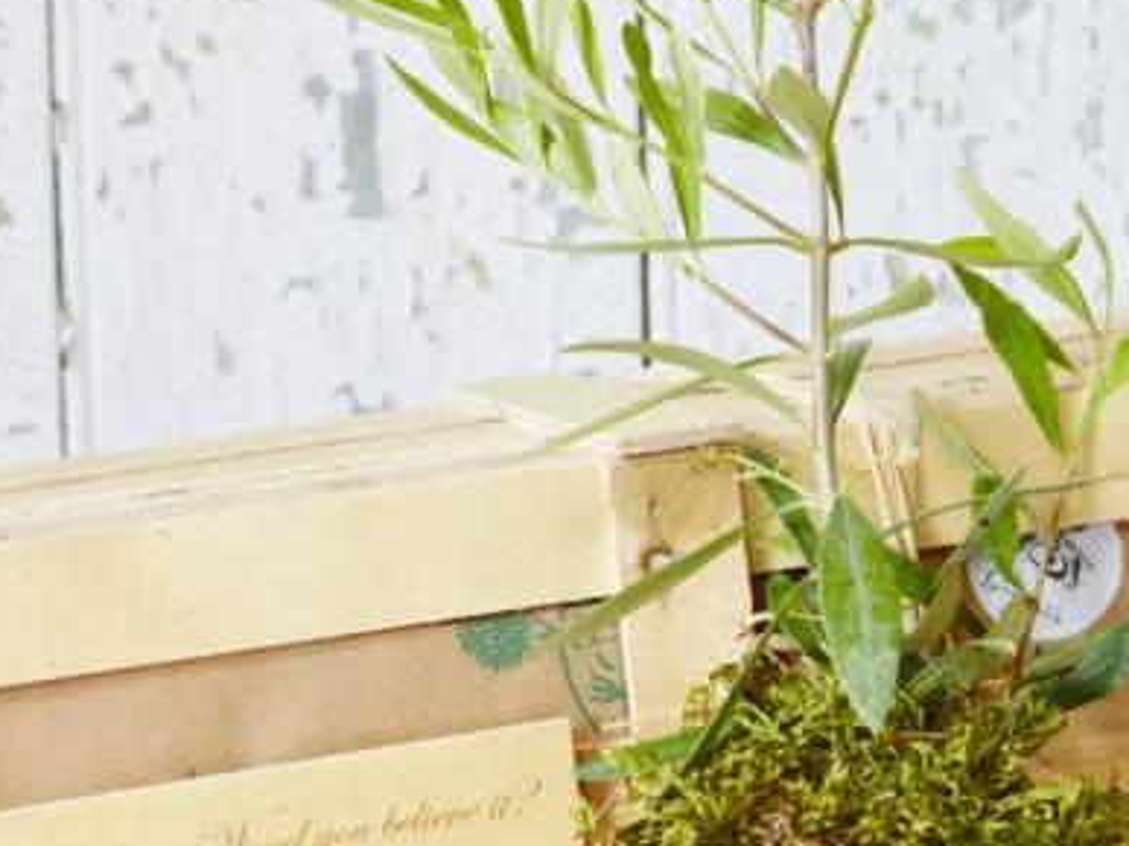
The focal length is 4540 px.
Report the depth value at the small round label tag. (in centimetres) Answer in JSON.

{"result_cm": 118.9}

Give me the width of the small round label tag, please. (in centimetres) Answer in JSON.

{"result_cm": 3.9}

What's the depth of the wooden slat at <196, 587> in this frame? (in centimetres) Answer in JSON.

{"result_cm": 113.8}

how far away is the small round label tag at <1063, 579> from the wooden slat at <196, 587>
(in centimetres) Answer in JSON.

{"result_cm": 23.0}

